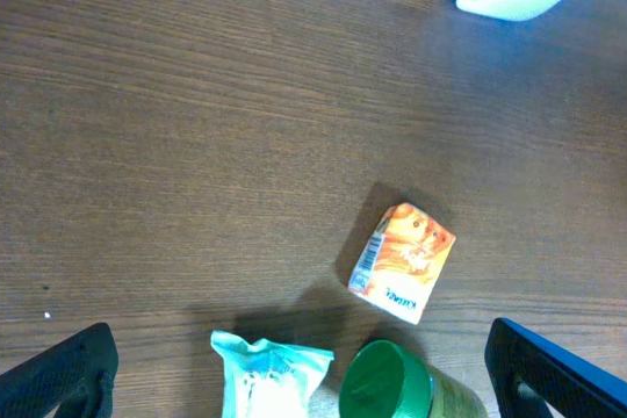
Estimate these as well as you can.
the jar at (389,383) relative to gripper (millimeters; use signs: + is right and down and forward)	[+56, +135, +97]
